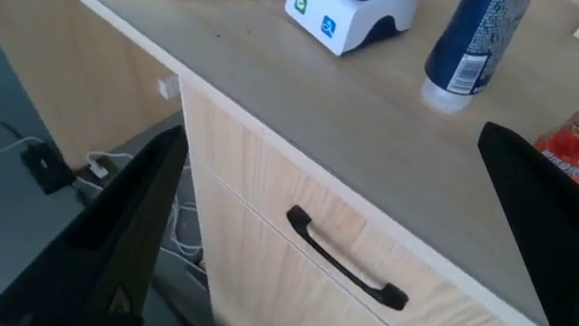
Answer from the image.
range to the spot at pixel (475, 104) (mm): 365
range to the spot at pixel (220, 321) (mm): 1114
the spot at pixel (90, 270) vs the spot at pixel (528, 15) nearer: spot at pixel (90, 270)
